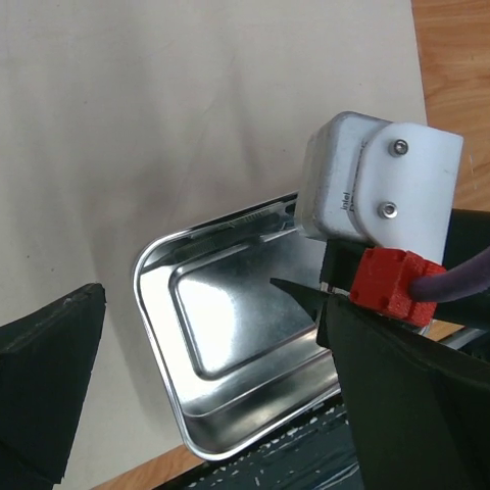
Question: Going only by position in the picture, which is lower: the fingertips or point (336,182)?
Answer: In the picture, the fingertips appear lower than point (336,182).

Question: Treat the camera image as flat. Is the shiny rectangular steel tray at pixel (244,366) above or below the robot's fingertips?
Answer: In the camera image, the shiny rectangular steel tray at pixel (244,366) is below the robot's fingertips.

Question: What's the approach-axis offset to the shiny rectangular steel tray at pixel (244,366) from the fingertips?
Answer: The shiny rectangular steel tray at pixel (244,366): 2.1 in.

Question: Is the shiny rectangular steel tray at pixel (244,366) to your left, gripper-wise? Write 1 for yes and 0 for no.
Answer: 0

